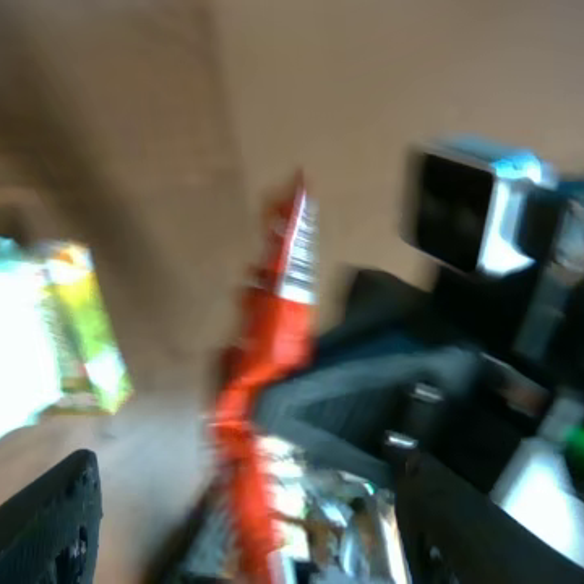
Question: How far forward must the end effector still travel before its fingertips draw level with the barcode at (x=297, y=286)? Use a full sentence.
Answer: The axial distance from the jaws to the barcode at (x=297, y=286) is 7.4 centimetres.

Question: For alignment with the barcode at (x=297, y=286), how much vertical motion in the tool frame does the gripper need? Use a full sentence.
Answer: To bring the jaws onto the barcode at (x=297, y=286) vertically in the wrist view, the gripper should travel 0.4 centimetres up.

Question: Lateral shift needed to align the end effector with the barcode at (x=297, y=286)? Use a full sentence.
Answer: Measured sideways from the fingers, the position of the barcode at (x=297, y=286) is 1.6 centimetres right.

